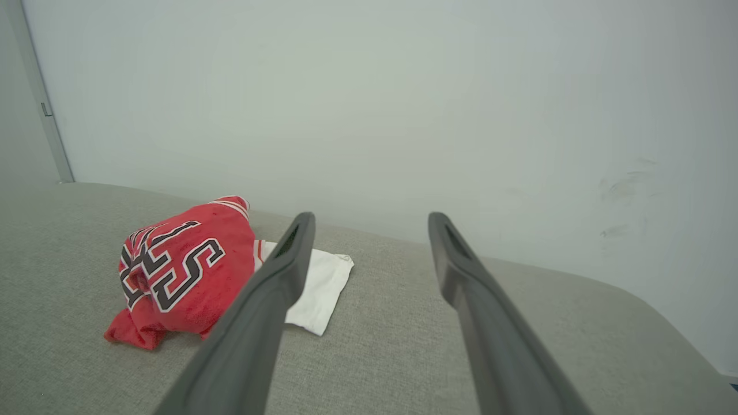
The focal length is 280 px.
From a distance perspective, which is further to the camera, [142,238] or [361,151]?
[361,151]

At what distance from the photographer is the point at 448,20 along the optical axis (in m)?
0.481

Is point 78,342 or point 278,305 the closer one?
point 278,305

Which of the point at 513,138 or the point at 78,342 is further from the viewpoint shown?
the point at 513,138

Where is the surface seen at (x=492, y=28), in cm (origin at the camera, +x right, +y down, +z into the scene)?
(21.0, -30.1, 47.3)

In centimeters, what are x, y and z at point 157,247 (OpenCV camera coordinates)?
(-17.2, 3.5, 22.4)

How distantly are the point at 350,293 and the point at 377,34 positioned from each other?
45.6 cm

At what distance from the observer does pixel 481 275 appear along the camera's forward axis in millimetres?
78

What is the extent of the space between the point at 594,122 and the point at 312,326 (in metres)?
0.574

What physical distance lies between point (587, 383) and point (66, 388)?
430 mm

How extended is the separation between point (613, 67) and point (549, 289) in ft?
1.290

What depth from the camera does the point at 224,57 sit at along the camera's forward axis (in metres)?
0.579

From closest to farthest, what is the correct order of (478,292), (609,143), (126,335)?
(478,292) → (126,335) → (609,143)

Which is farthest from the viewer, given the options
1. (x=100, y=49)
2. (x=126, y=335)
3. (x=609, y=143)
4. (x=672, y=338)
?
(x=100, y=49)

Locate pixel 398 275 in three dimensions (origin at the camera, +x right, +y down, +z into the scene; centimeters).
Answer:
(3.7, 9.1, 36.0)

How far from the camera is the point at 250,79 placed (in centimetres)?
58.6

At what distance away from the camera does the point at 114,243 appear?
34.9cm

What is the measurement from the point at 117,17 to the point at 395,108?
0.655 meters

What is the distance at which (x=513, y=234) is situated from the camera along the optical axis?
1.945 ft

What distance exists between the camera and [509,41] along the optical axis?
47.5cm

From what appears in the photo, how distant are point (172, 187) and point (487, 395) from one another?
0.861 m

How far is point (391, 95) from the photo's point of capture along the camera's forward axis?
543mm

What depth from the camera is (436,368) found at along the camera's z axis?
245 millimetres
